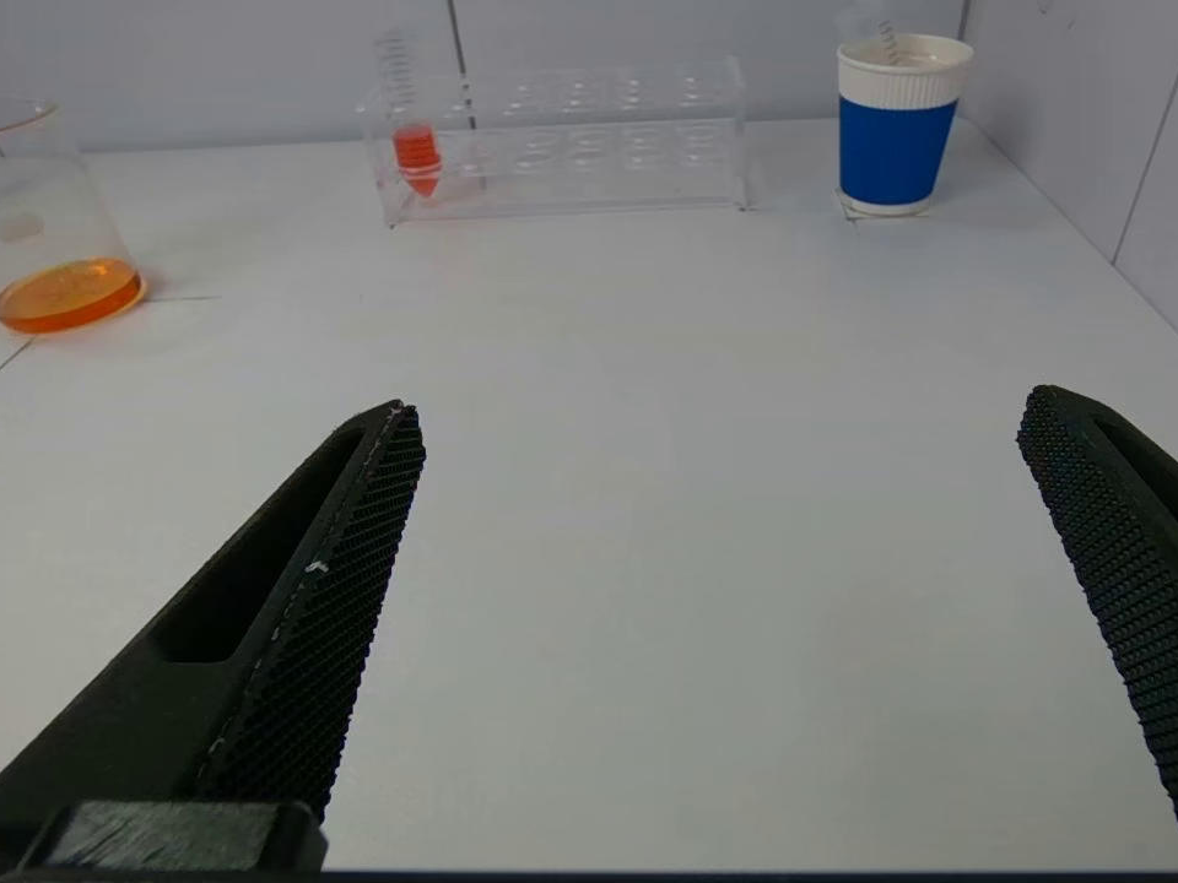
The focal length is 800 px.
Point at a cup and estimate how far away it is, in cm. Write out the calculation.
Location: (896, 96)
Opposite edges: (839, 124), (950, 124)
Size in the image = 950 - 839 = 111 px
True size ~ 6.3 cm
Depth = focal length * true size / size in the image = 800 * 6.3 / 111 = 45.4 cm
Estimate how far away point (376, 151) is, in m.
0.508
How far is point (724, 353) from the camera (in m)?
0.391
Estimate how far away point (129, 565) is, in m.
0.297
